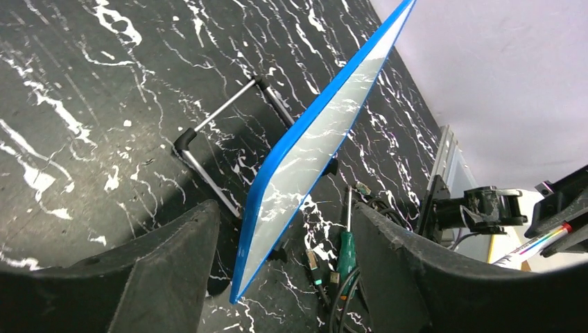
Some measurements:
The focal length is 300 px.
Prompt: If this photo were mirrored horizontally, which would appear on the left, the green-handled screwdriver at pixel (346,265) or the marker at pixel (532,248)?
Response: the marker

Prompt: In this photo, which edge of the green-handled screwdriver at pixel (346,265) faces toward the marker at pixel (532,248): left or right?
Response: right

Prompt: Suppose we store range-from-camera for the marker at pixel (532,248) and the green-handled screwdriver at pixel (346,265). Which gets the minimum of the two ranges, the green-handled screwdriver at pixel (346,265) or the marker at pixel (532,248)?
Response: the marker

